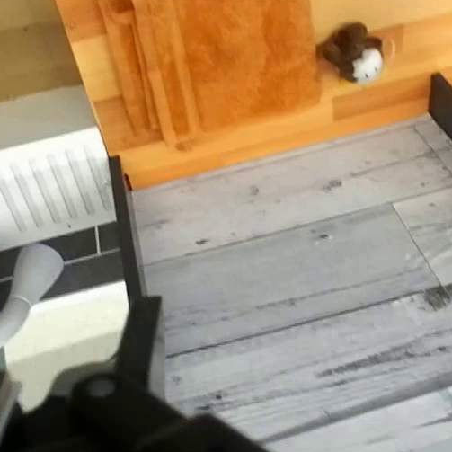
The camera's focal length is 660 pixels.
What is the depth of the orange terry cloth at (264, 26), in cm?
59.9
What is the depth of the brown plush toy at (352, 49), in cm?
62.8
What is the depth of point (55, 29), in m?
0.651
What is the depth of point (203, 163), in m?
0.673
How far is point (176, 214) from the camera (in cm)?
64.1
